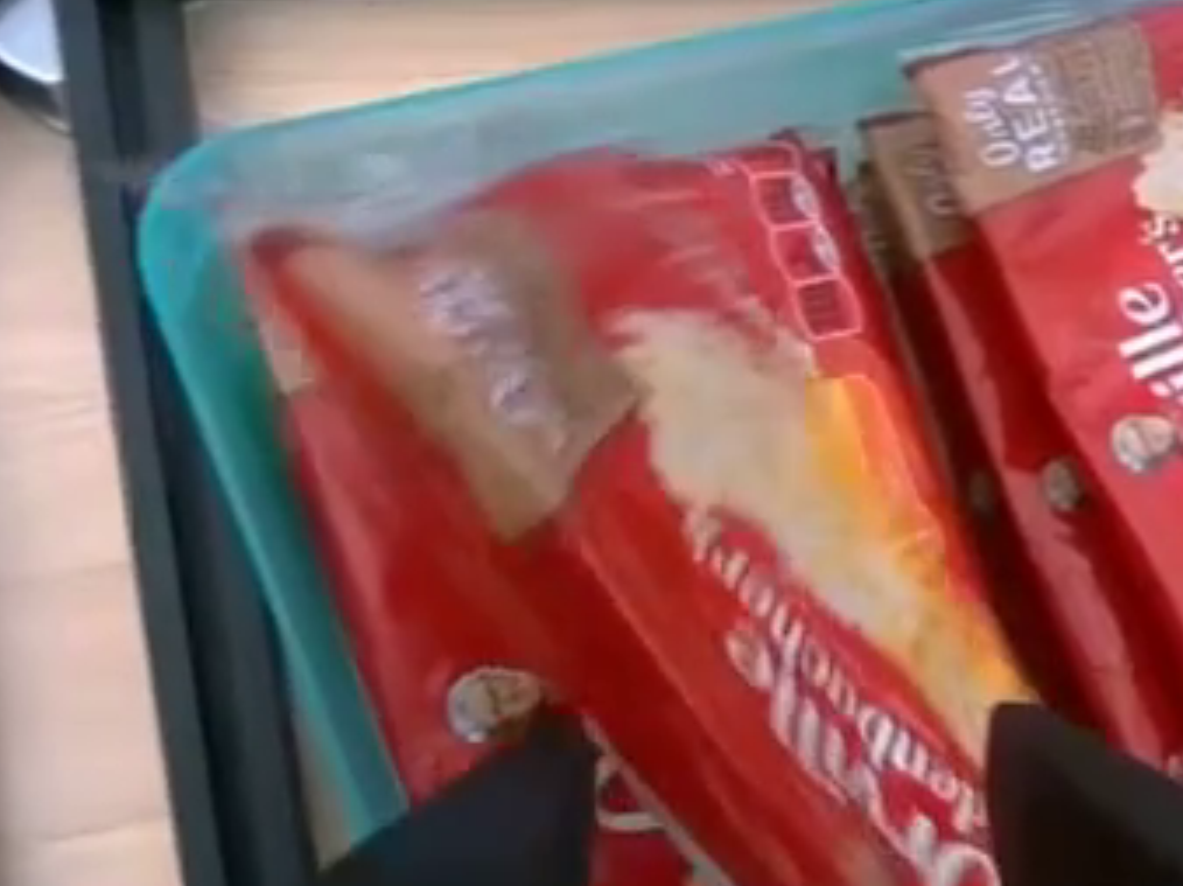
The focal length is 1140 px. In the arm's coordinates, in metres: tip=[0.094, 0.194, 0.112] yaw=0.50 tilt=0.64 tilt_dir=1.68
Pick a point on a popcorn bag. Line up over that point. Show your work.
Popcorn bag: pixel (729, 593)
Spot straight below the gripper: (682, 791)
Gap right in the image ≈ 0.006 m
Gap up in the image ≈ 0.028 m
Image right, in the arm's axes = (cos(yaw), sin(yaw)) = (cos(0.50), sin(0.50)) = (0.878, 0.479)
Image up, in the arm's axes = (-sin(yaw), cos(yaw)) = (-0.479, 0.878)
Move = gap right × image right + gap up × image up = 0.006 × (0.878, 0.479) + 0.028 × (-0.479, 0.878) = (-0.008, 0.027) m
Target = tip + move = (0.094, 0.194) + (-0.008, 0.027) = (0.086, 0.221) m
Distance to move = √((-0.008)² + 0.027²) = 0.028 m
Already lined up (within 0.02 m)? 0.028 ≥ 0.02, so no
